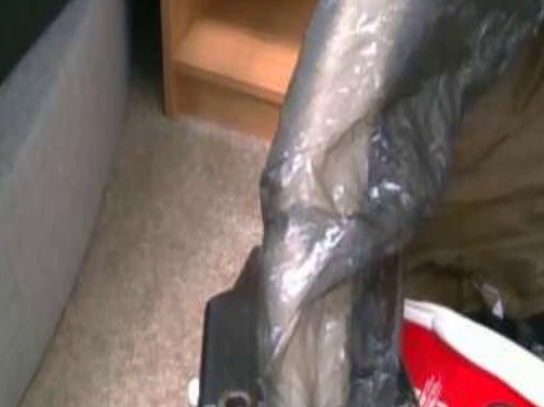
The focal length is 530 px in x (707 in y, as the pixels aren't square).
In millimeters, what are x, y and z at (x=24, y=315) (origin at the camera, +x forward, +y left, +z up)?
(418, 202, -69)

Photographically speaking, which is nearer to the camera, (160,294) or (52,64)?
(52,64)

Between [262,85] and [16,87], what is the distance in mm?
300

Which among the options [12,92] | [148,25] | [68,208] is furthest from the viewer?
[148,25]

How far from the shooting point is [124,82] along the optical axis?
22.84 inches

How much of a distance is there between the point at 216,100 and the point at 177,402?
29.5 cm

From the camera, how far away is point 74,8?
44.0 cm

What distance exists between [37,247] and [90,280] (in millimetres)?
104

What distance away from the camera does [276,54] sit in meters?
0.651

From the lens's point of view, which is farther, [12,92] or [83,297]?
[83,297]

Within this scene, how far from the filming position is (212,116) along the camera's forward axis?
664 millimetres

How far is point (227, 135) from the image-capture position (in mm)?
660

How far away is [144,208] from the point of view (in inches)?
22.85

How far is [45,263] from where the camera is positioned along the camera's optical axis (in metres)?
0.443

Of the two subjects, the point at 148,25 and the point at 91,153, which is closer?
the point at 91,153

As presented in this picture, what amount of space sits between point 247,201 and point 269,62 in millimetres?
130

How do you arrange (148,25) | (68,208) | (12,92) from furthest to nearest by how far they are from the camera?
(148,25), (68,208), (12,92)

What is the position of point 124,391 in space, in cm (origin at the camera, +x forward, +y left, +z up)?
(46.1, 13.2, -12.6)

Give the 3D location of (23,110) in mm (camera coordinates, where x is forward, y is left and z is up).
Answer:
(379, 180, 50)

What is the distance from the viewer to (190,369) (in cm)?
48.3

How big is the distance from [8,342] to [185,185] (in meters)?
0.251

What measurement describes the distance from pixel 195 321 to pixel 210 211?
4.43 inches

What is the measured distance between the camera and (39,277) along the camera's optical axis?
434 mm
